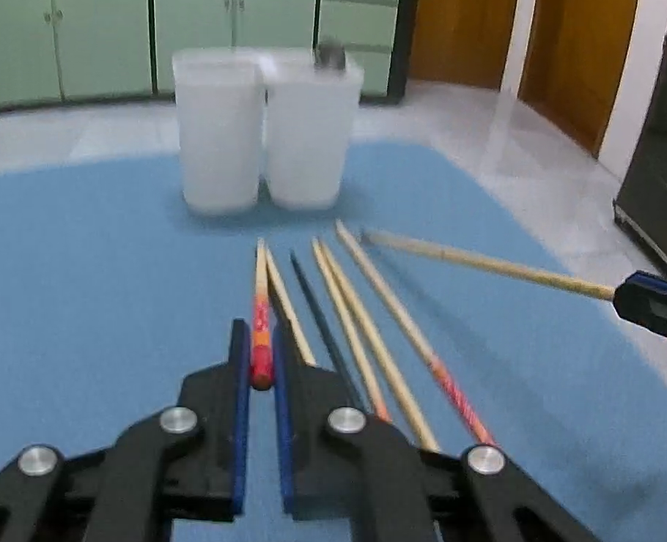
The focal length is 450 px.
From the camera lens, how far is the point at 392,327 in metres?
0.301

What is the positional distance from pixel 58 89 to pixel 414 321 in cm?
214.1

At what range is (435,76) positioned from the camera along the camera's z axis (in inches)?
104.14

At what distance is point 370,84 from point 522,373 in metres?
2.005

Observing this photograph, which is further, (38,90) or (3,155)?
(38,90)

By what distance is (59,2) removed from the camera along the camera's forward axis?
1447mm

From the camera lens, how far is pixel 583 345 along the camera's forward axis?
306 millimetres

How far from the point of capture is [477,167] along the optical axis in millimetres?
1725

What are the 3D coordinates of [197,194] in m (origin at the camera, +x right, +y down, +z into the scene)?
(-0.114, -0.064, 0.362)

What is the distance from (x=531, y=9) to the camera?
7.554ft

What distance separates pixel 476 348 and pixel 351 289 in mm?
98

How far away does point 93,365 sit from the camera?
0.240m

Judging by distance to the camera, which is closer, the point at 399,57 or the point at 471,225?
the point at 471,225

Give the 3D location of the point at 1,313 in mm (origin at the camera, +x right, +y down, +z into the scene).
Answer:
(-228, 36, 251)

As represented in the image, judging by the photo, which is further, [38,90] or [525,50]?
[525,50]

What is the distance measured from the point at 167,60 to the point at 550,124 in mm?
2149

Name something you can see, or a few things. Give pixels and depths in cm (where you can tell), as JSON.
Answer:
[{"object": "red-patterned chopstick", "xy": [259, 323]}, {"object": "blue desk", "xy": [37, 295], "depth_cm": 27.1}]

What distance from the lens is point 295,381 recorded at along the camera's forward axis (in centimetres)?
9.2
